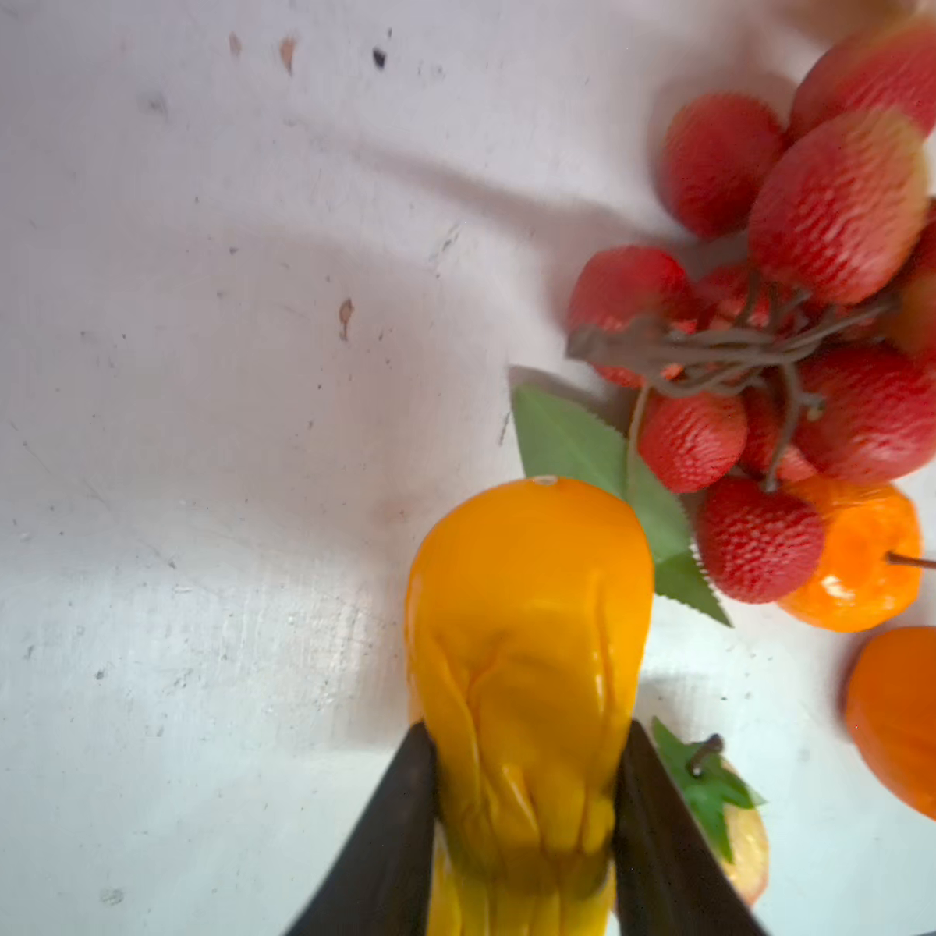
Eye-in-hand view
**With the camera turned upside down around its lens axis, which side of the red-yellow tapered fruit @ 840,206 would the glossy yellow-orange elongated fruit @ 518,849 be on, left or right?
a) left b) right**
b

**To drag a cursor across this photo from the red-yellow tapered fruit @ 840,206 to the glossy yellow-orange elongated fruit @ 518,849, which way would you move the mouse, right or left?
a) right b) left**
b

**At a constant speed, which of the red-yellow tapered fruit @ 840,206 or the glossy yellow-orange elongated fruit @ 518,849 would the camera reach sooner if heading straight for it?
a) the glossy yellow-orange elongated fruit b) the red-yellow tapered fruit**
a

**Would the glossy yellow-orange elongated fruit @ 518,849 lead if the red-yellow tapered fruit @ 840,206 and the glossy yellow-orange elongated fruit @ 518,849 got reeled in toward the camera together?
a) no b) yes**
b

